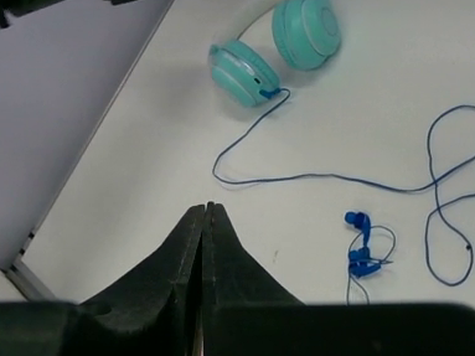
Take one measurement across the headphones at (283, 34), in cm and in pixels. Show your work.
Real size: about 15.2 cm
Endpoints: (215, 80), (330, 4)
Apparent size = sqrt((330 - 215)^2 + (80 - 4)^2) = 138 px
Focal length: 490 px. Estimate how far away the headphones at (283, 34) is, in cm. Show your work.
Depth = focal length * real size / apparent size = 490 * 15.2 / 138 = 54.0 cm
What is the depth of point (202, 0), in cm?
79.3
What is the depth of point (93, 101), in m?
0.869
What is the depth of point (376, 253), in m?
0.429
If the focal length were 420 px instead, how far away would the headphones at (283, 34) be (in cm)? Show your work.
Depth = focal length * real size / apparent size = 420 * 15.2 / 138 = 46.3 cm
